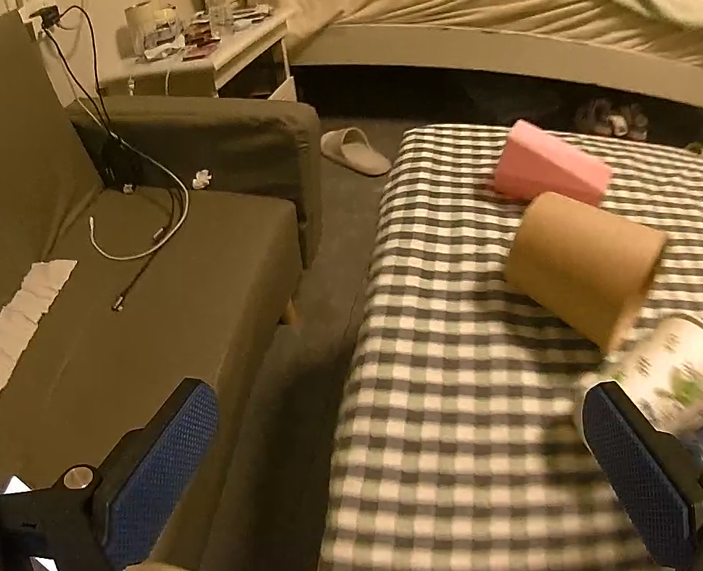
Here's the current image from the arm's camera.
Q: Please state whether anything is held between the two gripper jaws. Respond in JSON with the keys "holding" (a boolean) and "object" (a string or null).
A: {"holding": false, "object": null}
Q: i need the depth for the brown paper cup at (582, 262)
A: 231 mm
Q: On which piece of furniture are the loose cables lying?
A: On the sofa.
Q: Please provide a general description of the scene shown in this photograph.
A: The photograph shows an indoor living space with a sofa on the left, a surface covered with checked cloth on the right, and what appears to be a bed in the background. Several objects rest on the cloth, while cables lie on the sofa and a slipper is on the floor. The two jaws of a gripper are visible in the foreground.
